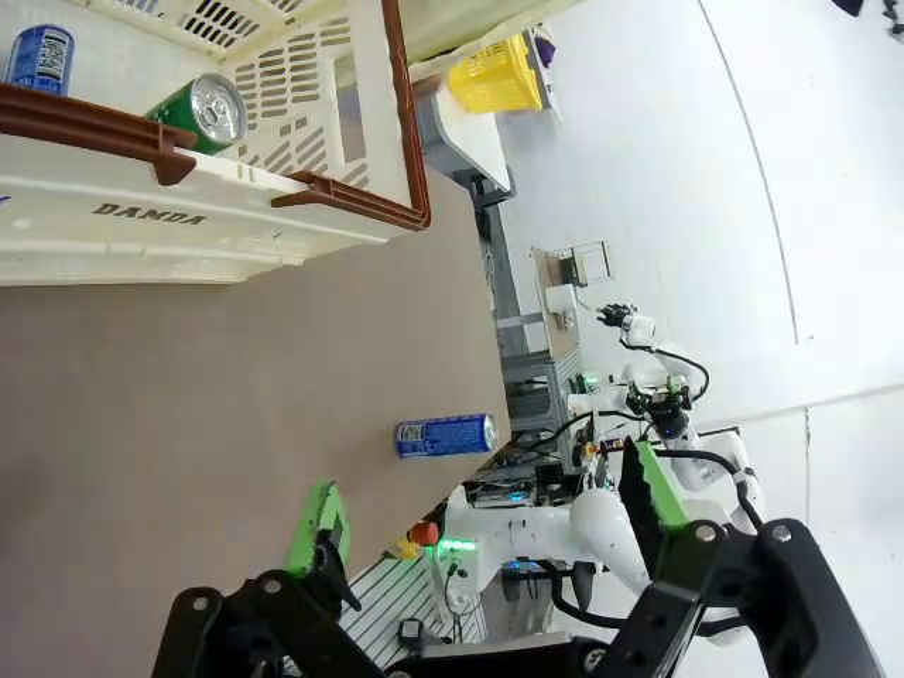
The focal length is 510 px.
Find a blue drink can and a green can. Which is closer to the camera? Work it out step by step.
Blue drink can: at (445, 437), depth ≈ 65.7 cm
Green can: at (205, 112), depth ≈ 25.1 cm
Comparison: 25.1 < 65.7
Answer: green can
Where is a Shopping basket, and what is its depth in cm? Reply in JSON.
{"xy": [270, 212], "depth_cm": 25.6}
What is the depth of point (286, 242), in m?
0.34
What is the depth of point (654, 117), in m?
3.82
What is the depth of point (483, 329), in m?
1.10
